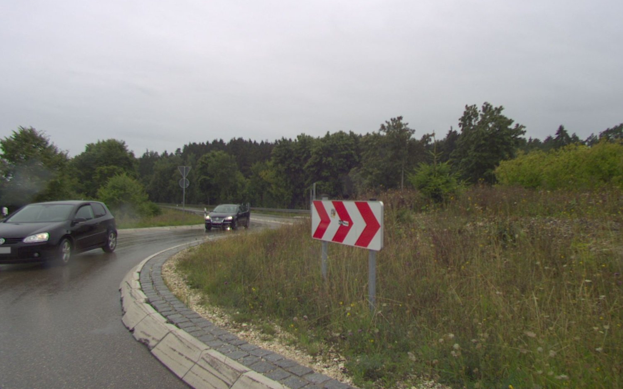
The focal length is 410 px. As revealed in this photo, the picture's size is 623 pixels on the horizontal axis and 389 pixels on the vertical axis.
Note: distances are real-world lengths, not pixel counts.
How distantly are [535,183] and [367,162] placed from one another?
164ft

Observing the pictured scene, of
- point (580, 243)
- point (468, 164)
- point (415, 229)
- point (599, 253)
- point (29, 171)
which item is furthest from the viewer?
point (468, 164)

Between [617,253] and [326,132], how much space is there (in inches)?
2171

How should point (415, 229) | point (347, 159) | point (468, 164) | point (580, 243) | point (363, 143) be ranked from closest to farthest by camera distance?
1. point (415, 229)
2. point (580, 243)
3. point (468, 164)
4. point (363, 143)
5. point (347, 159)

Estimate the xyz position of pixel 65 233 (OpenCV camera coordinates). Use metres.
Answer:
(-5.67, 0.88, 9.69)

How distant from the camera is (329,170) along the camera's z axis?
57836mm

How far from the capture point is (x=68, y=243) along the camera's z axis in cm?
967

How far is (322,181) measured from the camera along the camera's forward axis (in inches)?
2301

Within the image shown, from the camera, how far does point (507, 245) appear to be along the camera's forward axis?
6.03 meters

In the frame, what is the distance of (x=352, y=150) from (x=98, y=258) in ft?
173

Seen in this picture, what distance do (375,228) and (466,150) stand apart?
137ft

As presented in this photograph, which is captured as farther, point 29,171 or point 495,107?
point 495,107

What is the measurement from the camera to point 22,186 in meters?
22.0

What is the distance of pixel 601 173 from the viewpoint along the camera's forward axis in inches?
411

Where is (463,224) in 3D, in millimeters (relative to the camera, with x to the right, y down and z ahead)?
(2595, 498, 7057)

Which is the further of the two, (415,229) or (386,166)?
(386,166)

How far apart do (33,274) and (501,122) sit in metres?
38.5

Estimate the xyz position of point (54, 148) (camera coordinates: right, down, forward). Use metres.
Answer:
(-14.22, -2.52, 23.11)

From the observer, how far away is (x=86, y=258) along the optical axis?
414 inches

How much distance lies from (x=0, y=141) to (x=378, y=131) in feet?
125

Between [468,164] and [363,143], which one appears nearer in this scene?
[468,164]

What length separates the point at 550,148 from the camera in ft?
38.5

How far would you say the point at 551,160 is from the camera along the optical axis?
11.2m
